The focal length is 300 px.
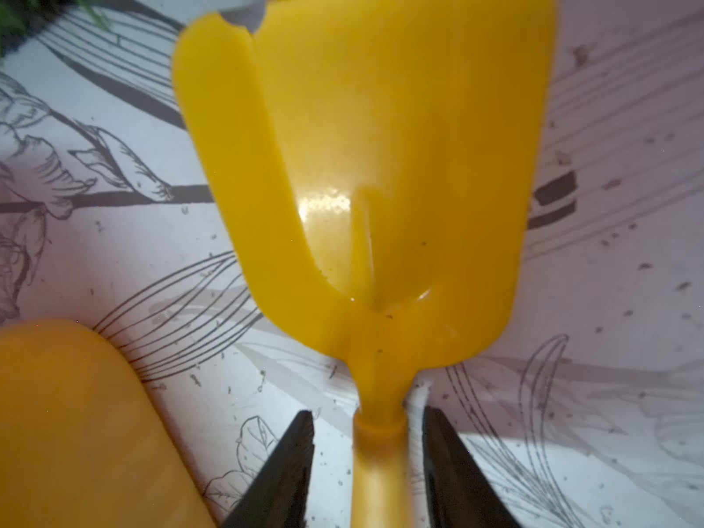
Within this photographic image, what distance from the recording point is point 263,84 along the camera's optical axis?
7.5cm

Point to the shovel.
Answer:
(364,183)

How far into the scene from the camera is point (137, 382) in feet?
0.448

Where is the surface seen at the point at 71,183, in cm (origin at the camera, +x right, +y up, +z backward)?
(-10.8, 2.9, -12.0)

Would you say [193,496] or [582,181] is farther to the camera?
[193,496]

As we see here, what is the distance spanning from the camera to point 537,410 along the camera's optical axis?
85mm

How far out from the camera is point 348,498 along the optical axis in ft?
0.397

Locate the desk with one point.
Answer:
(639, 274)

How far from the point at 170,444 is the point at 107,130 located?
0.408ft

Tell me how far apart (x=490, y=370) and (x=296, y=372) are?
0.219 feet

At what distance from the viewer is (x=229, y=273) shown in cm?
10.8

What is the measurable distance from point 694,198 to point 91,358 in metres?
0.193

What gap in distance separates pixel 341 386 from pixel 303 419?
2.0cm

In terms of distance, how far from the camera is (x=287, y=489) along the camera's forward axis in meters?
0.070

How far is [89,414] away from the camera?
0.372ft

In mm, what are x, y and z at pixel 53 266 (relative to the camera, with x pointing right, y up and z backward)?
(-131, -1, -138)

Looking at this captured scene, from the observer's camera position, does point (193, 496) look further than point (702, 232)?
Yes

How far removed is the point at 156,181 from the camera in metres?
0.107
